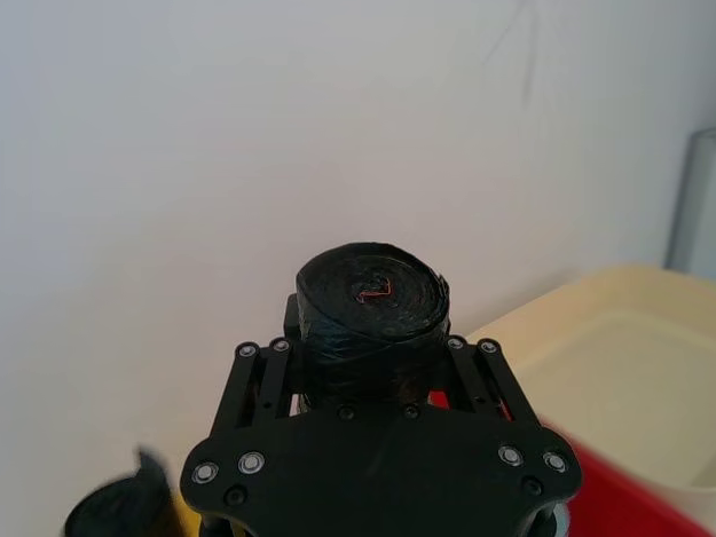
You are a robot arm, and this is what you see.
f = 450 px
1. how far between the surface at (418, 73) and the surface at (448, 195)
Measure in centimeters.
13.0 cm
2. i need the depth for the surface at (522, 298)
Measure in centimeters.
61.9 cm
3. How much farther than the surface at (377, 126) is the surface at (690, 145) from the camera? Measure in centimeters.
36.3 cm
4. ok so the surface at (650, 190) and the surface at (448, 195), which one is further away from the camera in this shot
the surface at (650, 190)
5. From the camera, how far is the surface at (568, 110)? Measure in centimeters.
55.1 cm
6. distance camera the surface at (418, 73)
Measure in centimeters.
41.0 cm
